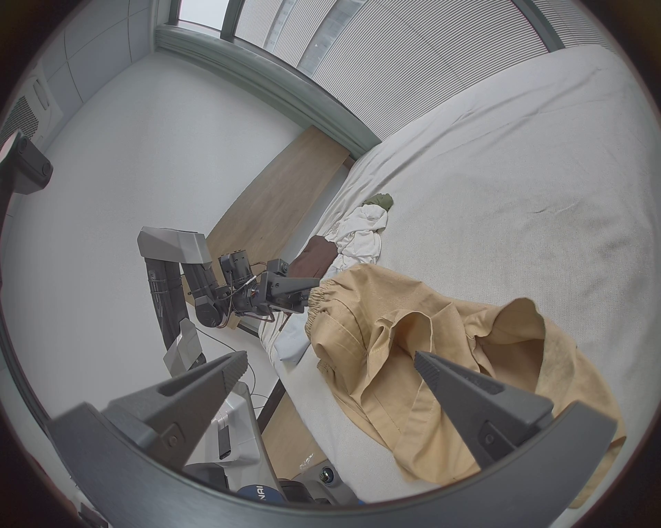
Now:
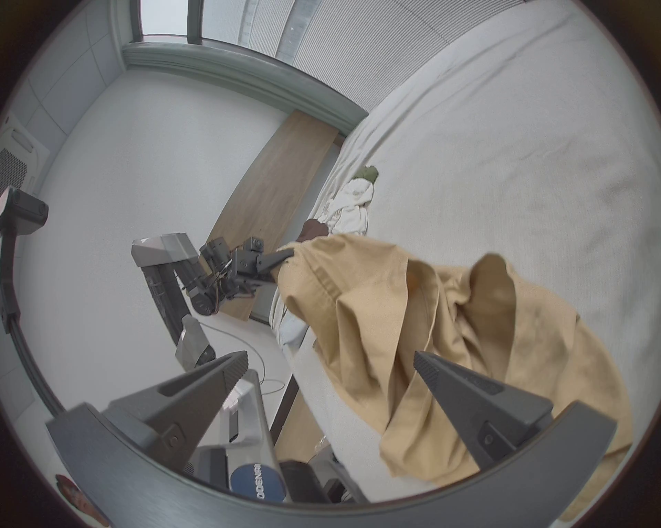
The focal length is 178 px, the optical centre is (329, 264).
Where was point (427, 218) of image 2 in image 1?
[445, 253]
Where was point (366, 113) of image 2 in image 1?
[378, 141]
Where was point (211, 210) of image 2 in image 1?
[214, 210]
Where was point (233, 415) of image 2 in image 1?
[222, 430]
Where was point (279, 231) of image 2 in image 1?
[280, 242]
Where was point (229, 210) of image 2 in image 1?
[233, 214]
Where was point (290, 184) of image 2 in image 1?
[297, 197]
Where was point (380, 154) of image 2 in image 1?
[395, 184]
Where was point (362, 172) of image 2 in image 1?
[377, 199]
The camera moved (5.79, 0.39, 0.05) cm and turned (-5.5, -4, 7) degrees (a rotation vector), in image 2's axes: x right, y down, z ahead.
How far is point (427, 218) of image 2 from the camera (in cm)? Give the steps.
In image 1: (445, 253)
Lens distortion: too large to triangulate
Estimated depth ~ 25.3 cm
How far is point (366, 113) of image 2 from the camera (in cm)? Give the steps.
In image 1: (378, 141)
Lens distortion: too large to triangulate
Estimated depth ~ 100.1 cm
